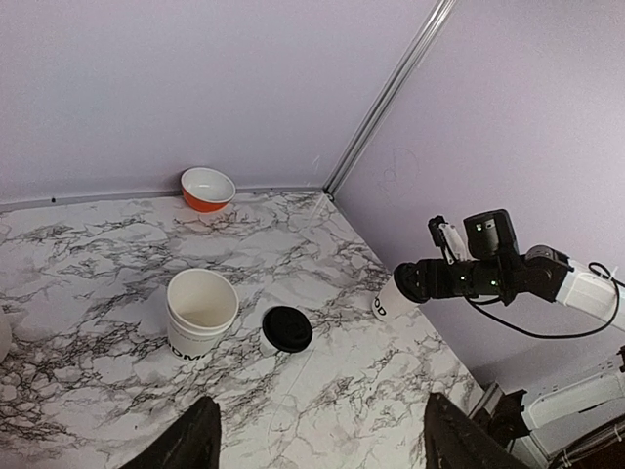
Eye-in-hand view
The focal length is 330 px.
Query: To close the gap between the cup and the marble by moving only the marble, which way should the arm slide it in the image, right or left?
1. right
2. left
Result: 1.
Query: To move the view from the marble over to the cup, should the frame pan left or right?
1. right
2. left
Result: 1.
Query: If depth keying removed only the more distant of the black lid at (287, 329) and the marble, would the marble disappear from the picture?
1. no
2. yes
Result: 1.
